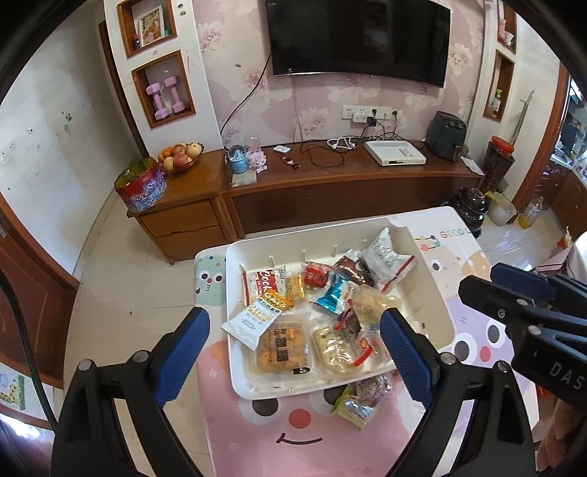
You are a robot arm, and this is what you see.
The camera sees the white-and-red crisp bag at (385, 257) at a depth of 352 millimeters.
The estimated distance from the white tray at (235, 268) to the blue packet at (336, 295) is 173 millimeters.
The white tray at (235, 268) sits 372 millimeters from the camera.
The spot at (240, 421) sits 269 millimeters from the camera.
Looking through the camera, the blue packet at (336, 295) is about 356 millimeters away.
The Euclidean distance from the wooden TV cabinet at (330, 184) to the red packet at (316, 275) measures 844 millimeters.
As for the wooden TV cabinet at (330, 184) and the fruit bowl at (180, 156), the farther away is the wooden TV cabinet.
